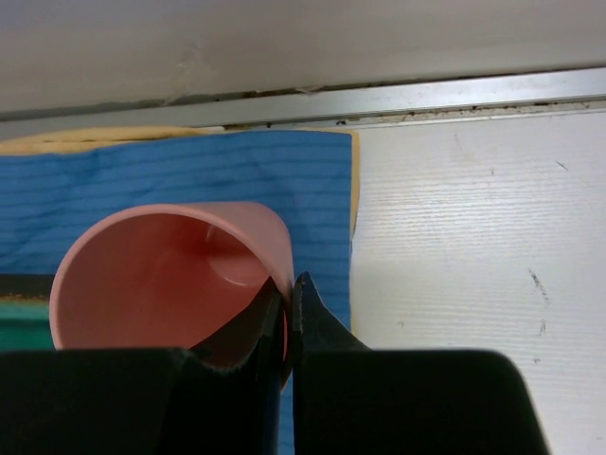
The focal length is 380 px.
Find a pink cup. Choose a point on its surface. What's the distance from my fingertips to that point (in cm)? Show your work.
Where the fingertips would meet: pixel (291, 278), depth ≈ 14.9 cm
Pink cup: pixel (162, 275), depth ≈ 17.2 cm
Ahead = object depth − fingertip depth = 17.2 − 14.9 = 2.3 cm
Right of the fingertips ≈ -6.0 cm
Down from the fingertips ≈ 0.1 cm
Total distance = √(ahead² + right² + down²) = √(2.3² + (-6.0)² + 0.1²) = 6.4 cm
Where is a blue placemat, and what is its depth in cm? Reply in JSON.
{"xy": [190, 171], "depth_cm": 28.0}
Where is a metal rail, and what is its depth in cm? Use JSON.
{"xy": [398, 95], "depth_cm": 28.2}
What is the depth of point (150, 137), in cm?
29.3
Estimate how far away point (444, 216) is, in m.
0.272
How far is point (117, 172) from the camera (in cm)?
29.1
